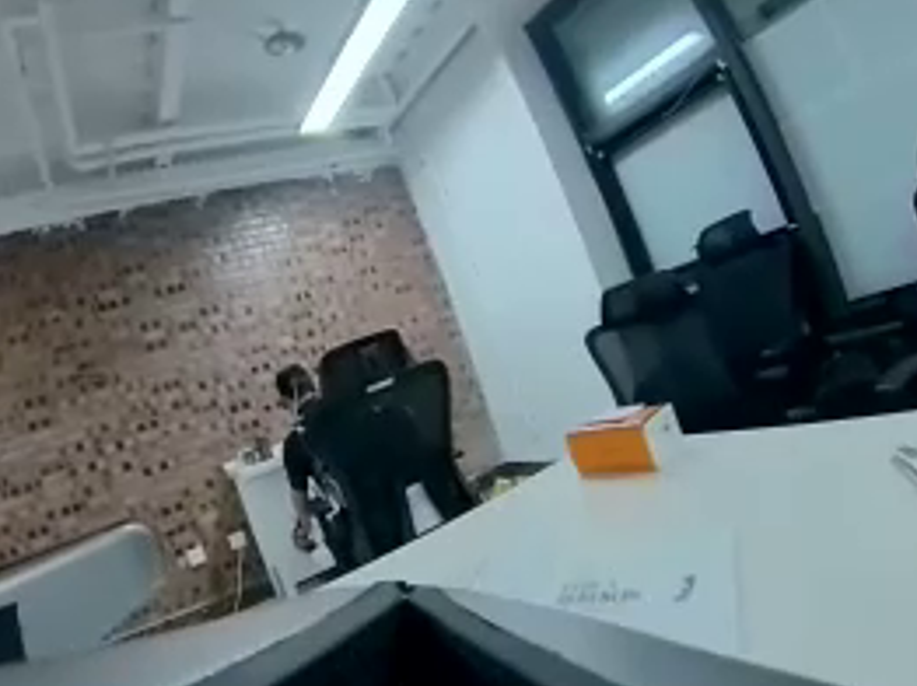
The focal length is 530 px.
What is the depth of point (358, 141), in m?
3.65
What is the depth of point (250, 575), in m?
2.76
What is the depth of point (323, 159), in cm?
347.0
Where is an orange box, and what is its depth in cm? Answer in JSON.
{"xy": [631, 442], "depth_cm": 71.2}
